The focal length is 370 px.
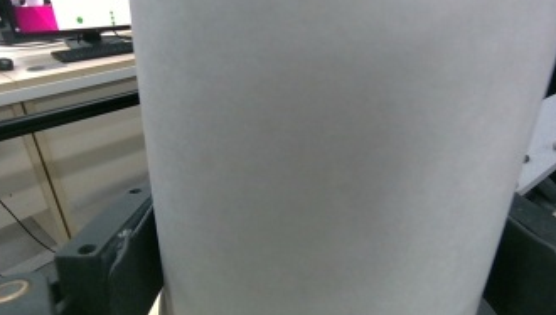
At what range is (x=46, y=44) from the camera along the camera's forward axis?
5.288 ft

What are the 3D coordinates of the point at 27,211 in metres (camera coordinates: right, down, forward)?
(-0.917, 0.198, 1.323)

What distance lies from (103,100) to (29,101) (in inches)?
15.37

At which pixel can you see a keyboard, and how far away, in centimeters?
(88, 51), 149.7 centimeters

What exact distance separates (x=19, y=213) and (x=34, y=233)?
17.0 centimetres

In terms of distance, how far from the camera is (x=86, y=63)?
4.654 ft

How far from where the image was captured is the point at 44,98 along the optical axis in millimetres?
1255

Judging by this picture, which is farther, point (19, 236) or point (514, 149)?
point (19, 236)

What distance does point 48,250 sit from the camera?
147.9 cm

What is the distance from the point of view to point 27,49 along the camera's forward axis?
4.977 feet

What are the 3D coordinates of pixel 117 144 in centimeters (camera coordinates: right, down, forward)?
(-68.3, -5.6, 155.5)

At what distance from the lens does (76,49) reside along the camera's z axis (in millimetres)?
1487

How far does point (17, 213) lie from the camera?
1.295 metres

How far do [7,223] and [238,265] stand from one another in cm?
156.4

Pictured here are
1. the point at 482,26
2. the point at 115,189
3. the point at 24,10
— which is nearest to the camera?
the point at 482,26

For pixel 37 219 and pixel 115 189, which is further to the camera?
pixel 115 189

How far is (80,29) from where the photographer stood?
156.2 centimetres
